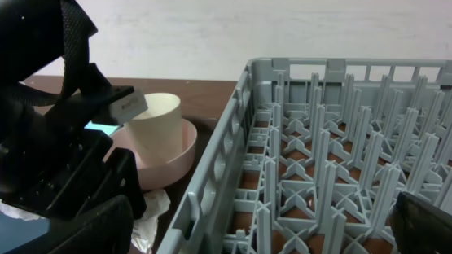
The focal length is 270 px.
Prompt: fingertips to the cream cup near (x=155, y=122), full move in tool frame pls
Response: Left: 4.7 inches, down: 2.2 inches, forward: 8.0 inches

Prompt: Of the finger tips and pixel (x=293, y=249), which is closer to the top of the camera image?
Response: The finger tips

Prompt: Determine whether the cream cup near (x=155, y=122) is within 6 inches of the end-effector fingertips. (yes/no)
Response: No

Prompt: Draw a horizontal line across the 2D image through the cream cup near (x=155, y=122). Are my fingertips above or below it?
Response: Below

